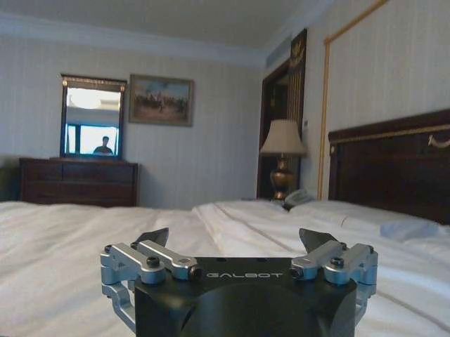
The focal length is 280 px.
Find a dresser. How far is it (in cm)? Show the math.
Pixel: (57, 180)
Opposite edges: (21, 179), (137, 185)
Size in pixels = sqrt((137 - 21)**2 + (185 - 179)**2) = 116 px
Physical size ~ 114.1 cm
Distance = focal length * physical size / size in pixels = 280 * 114.1 / 116 = 275.4 cm
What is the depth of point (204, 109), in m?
3.62
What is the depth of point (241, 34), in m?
3.28
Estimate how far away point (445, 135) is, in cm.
123.3
